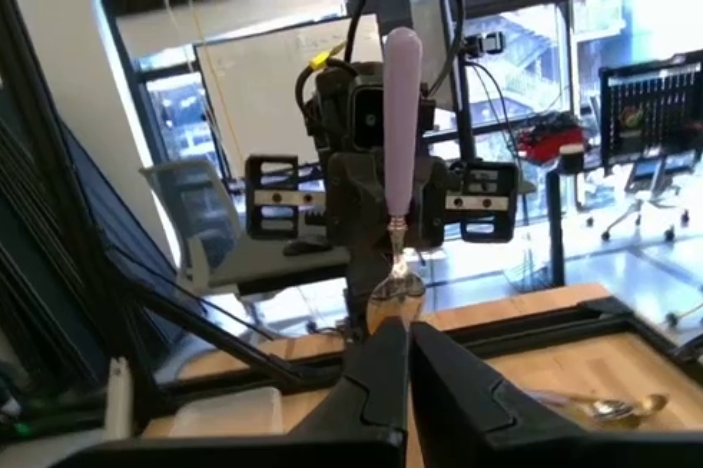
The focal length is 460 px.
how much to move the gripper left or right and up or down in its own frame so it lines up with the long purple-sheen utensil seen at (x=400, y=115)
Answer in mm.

2 mm right and 42 mm up

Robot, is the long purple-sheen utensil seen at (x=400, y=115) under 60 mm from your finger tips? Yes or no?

no

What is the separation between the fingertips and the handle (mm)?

139 mm

